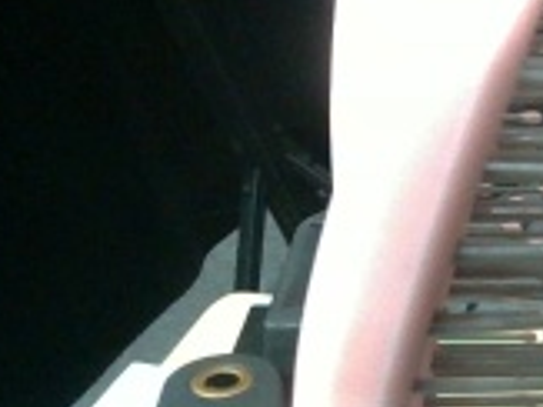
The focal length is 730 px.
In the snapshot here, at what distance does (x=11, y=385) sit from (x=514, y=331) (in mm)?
1208

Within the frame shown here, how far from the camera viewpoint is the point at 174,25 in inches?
53.79

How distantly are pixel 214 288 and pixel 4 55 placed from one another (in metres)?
0.625

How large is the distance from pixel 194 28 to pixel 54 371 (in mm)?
635

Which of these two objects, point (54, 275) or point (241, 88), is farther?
point (241, 88)

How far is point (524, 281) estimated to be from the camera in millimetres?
70

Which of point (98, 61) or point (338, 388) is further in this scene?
point (98, 61)

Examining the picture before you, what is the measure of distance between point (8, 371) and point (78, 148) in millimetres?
372

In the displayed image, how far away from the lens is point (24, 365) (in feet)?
3.907

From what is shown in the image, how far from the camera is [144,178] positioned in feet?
4.563

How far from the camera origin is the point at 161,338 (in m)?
1.430

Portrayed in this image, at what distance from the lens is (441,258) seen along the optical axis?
56 millimetres

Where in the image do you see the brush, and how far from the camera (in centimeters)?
[401, 215], 5.5 centimeters

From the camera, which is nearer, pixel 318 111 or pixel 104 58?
pixel 104 58

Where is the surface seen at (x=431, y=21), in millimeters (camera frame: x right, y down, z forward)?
(12, -13, 52)

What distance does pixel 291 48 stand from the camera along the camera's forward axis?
57.30 inches

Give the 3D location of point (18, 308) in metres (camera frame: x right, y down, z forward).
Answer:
(-0.382, 0.163, 1.184)

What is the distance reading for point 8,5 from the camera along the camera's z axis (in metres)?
1.164
